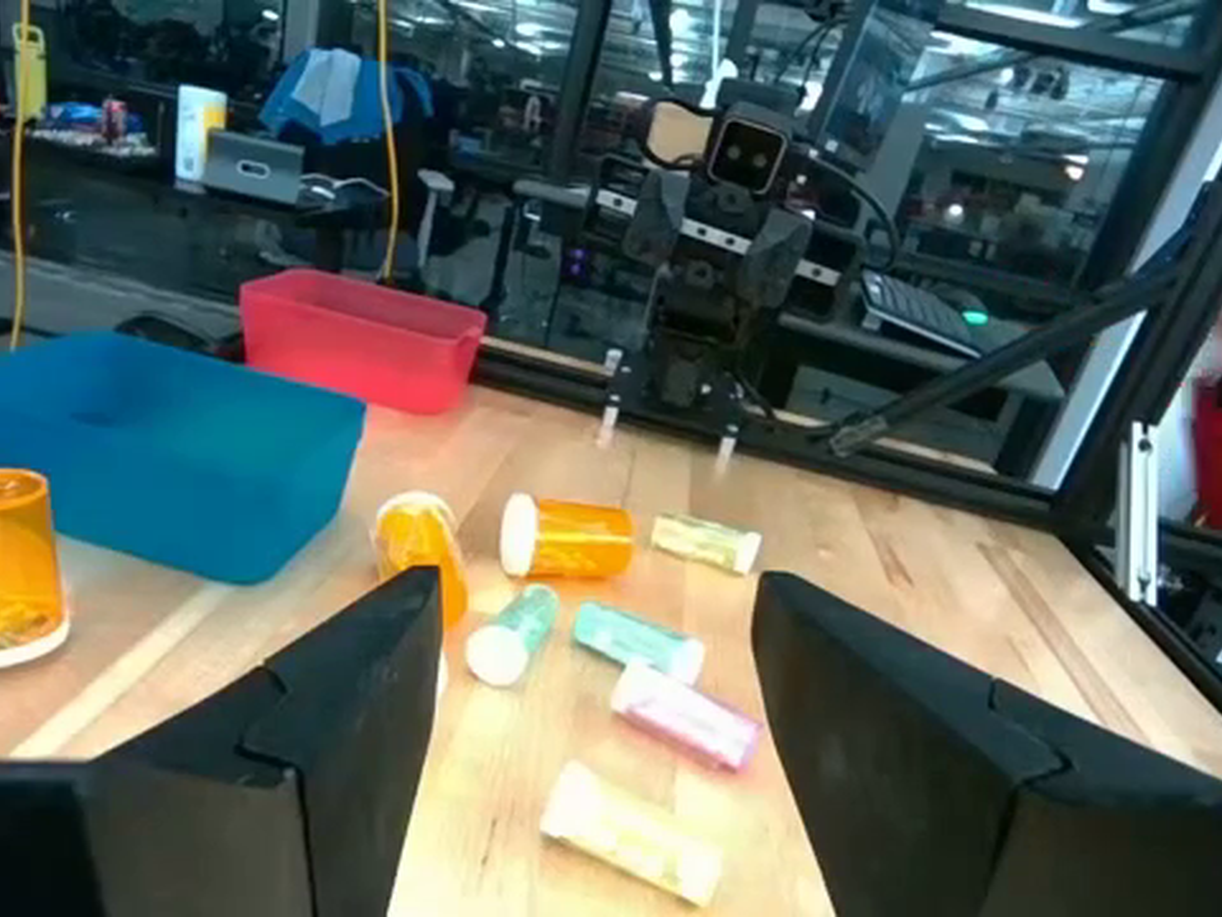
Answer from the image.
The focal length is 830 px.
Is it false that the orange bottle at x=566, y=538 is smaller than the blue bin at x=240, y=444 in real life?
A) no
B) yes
A)
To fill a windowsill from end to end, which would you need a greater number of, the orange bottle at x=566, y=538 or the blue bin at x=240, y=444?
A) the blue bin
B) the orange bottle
B)
